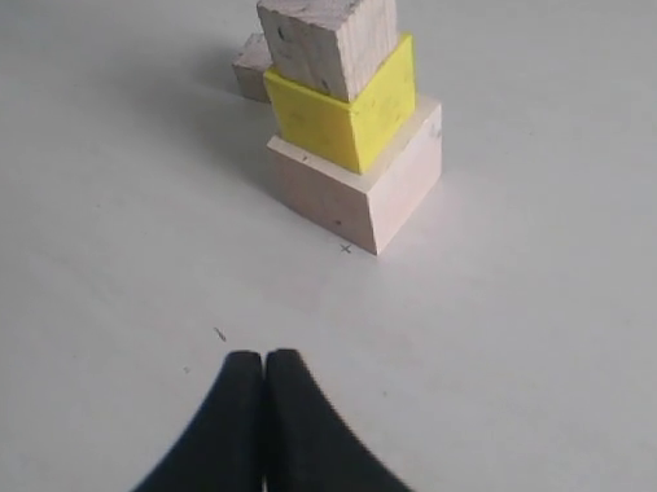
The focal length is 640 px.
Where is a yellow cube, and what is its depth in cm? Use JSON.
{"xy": [349, 135], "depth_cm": 35.7}
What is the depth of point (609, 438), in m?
0.353
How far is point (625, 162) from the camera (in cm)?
43.6
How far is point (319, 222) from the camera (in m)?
0.464
